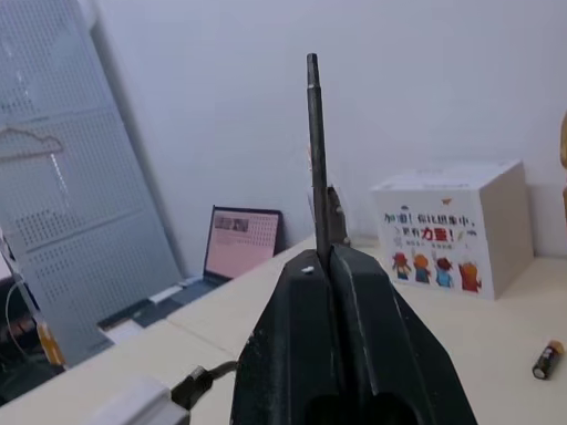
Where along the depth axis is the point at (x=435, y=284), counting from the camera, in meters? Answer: 0.601 meters
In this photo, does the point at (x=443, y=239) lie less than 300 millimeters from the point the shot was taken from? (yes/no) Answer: No
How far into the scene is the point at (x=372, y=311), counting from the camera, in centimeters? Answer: 6.9 centimeters
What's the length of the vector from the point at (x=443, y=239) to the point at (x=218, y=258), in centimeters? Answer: 81.3 centimeters
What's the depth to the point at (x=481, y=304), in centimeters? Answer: 54.4 centimeters
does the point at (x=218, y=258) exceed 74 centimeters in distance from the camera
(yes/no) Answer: Yes
